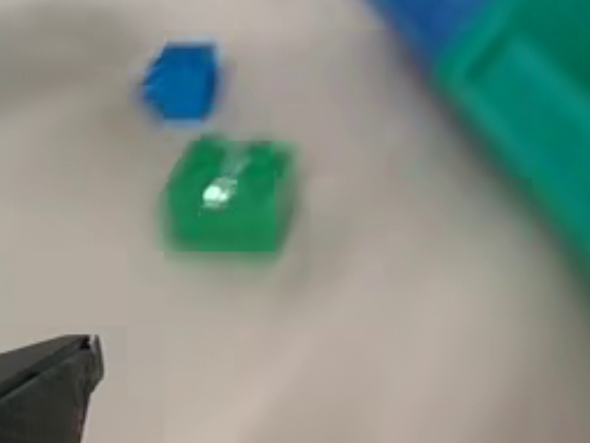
**Question:** How far is the point at (551, 148) from where the picture was taken?
**Answer:** Approximately 236 millimeters

**Question:** From the camera, how far is the point at (206, 58)?
**Answer:** Approximately 327 millimeters

**Question:** Does the point at (42, 79) lie beyond 900 millimeters of the camera?
**Answer:** No

**Question:** In this picture, how far from the camera is the point at (250, 342)?
**Answer:** Approximately 232 millimeters

**Question:** Give me the range from the camera to the point at (439, 404).
**Answer:** Approximately 209 millimeters

